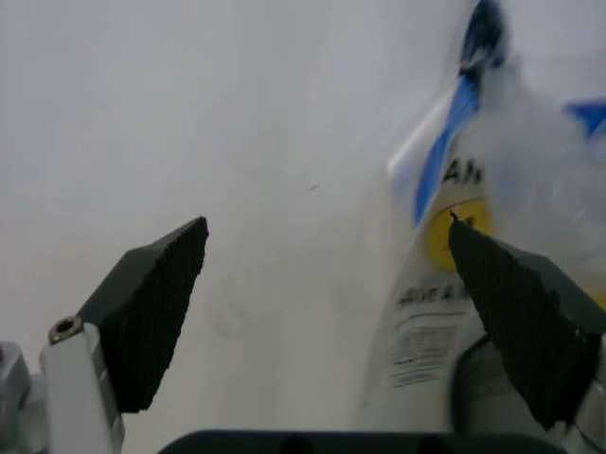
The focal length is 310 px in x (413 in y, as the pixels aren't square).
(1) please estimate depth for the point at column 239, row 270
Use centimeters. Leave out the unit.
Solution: 44.3
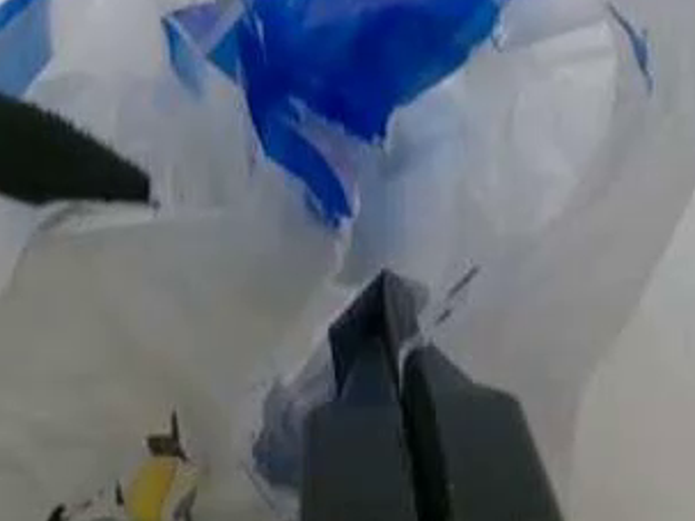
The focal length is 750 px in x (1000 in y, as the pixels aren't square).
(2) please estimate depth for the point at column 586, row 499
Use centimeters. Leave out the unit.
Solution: 47.1
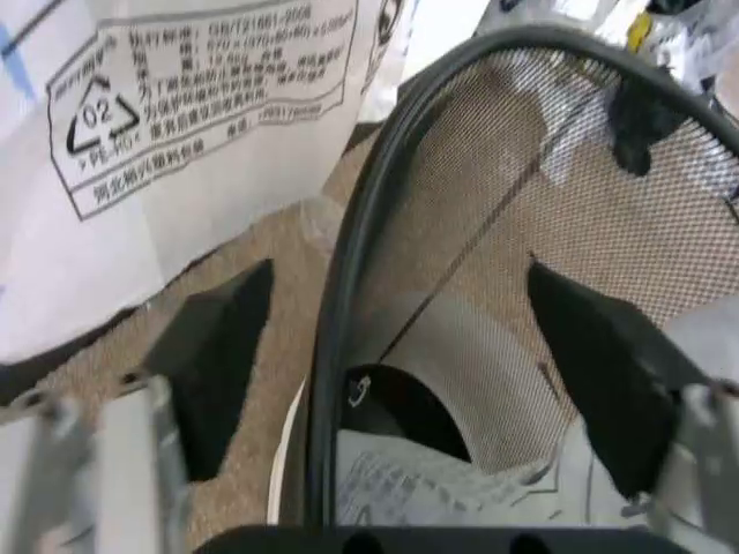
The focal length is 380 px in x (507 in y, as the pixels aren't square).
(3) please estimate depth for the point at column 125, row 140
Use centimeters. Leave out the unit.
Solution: 17.5
